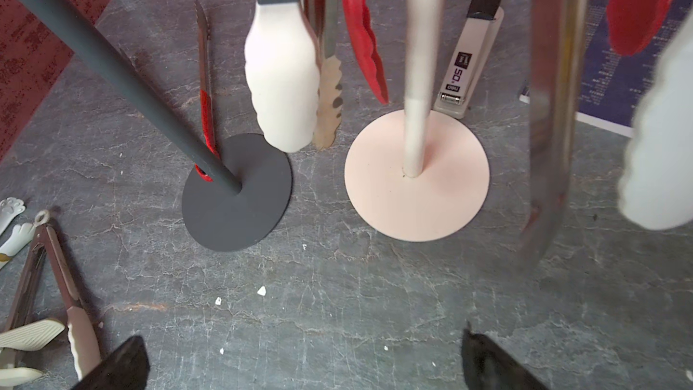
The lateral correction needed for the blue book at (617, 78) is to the right.
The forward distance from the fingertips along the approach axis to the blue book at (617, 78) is 25.4 cm.
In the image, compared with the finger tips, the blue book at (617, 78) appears higher.
